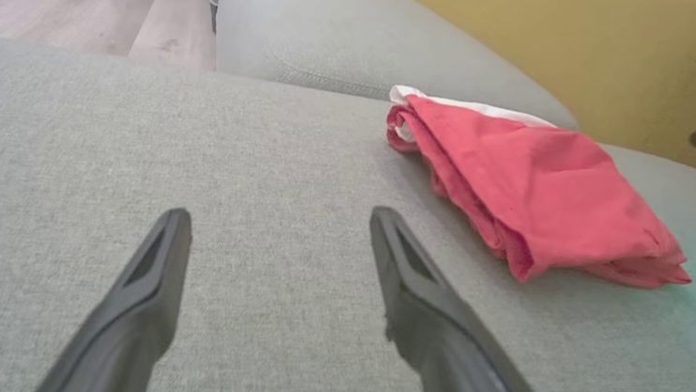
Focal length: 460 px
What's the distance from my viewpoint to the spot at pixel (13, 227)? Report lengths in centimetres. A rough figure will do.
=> 18 cm
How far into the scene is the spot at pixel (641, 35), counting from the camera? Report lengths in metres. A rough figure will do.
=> 0.80 m
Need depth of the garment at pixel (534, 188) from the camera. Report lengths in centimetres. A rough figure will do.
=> 29 cm
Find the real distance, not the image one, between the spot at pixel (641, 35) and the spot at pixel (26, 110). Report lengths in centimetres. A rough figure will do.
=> 89 cm
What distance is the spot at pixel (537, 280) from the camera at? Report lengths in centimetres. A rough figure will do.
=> 27 cm
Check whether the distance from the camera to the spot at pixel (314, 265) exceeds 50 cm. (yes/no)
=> No
